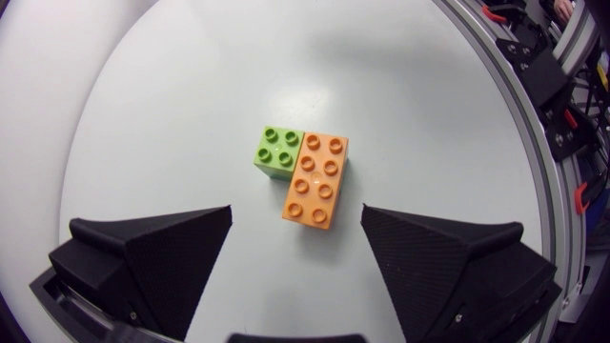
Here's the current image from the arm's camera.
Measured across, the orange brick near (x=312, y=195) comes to 3.1 cm.
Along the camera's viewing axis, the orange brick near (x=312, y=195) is 13.6 cm out.
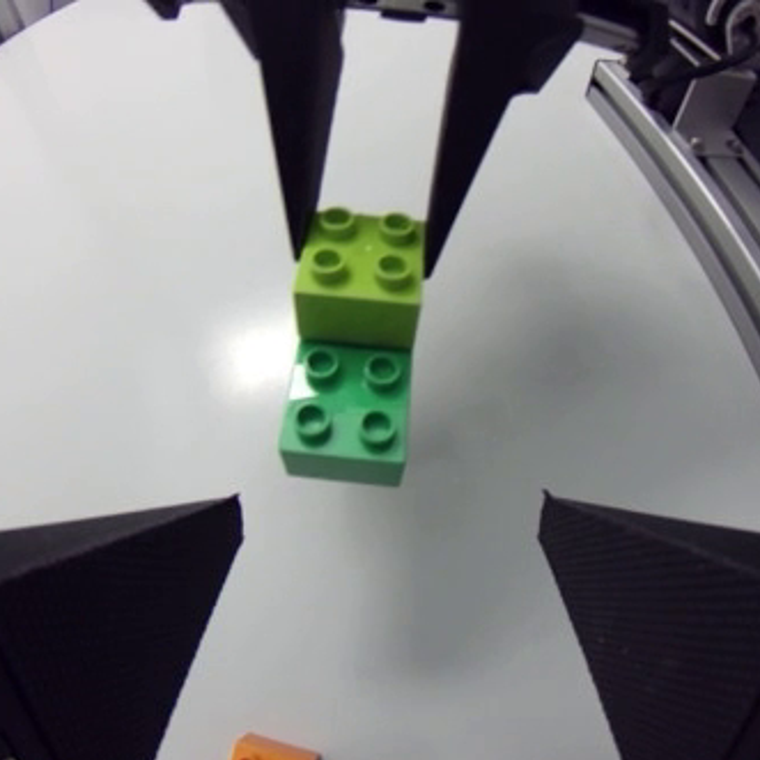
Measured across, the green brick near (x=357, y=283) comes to 3.1 cm.
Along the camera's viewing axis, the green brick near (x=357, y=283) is 12.5 cm out.
